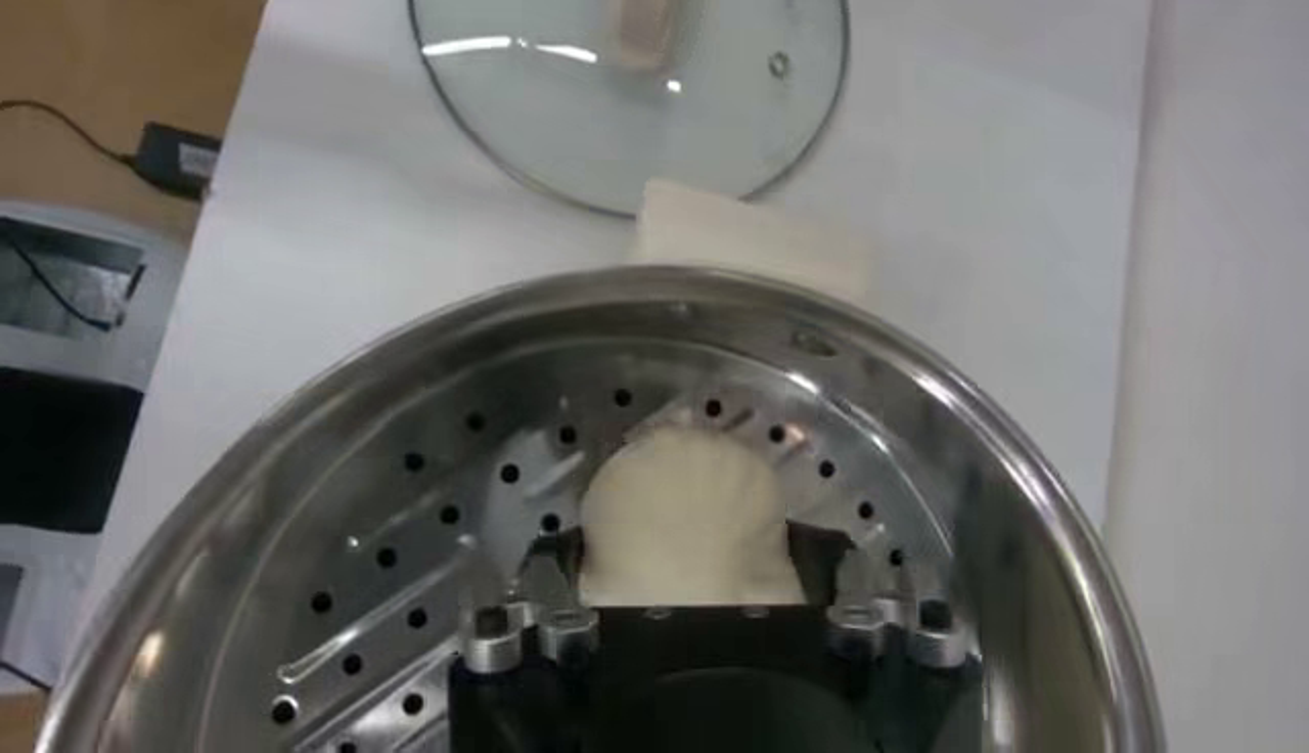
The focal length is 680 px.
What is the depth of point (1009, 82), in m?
0.48
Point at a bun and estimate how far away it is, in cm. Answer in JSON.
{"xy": [686, 502], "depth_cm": 23.6}
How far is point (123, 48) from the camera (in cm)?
101.1
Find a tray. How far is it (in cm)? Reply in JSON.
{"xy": [412, 533], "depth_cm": 24.3}
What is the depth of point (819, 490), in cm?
26.1
